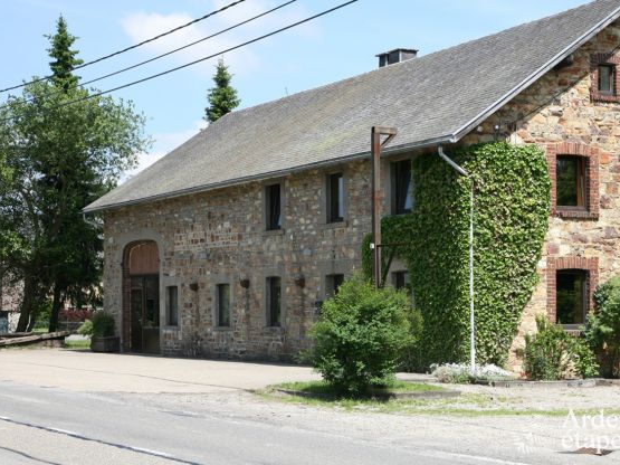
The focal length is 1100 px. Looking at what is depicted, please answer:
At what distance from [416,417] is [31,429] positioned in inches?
223

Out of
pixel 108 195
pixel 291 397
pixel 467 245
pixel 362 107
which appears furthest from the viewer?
pixel 108 195

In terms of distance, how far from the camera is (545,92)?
79.6ft

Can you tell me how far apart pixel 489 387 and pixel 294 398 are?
4.61 m

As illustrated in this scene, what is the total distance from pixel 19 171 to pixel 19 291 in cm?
890

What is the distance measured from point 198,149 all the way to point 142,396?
2045 centimetres

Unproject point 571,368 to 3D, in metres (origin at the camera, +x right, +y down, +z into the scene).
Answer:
(5.68, 2.95, 23.99)

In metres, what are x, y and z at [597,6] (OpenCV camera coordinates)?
(6.70, -5.28, 25.76)

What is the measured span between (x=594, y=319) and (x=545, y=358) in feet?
5.68

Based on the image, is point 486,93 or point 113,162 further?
point 113,162

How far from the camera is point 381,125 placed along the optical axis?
27.0 m

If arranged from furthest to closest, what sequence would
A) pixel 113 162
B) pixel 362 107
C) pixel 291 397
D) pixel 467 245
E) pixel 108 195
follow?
1. pixel 113 162
2. pixel 108 195
3. pixel 362 107
4. pixel 467 245
5. pixel 291 397

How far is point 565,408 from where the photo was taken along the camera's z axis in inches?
695

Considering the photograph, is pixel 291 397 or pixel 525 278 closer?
pixel 291 397

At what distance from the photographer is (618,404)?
18391 millimetres

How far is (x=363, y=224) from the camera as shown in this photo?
26.1 meters

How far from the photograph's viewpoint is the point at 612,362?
24.7 m

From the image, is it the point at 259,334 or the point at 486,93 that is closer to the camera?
the point at 486,93

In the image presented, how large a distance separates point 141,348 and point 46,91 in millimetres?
13410

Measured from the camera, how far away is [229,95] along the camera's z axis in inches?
2447

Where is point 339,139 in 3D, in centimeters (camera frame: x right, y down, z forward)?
(73, -236, 2785)

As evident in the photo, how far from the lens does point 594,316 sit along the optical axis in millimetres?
24336

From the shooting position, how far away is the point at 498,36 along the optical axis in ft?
96.0
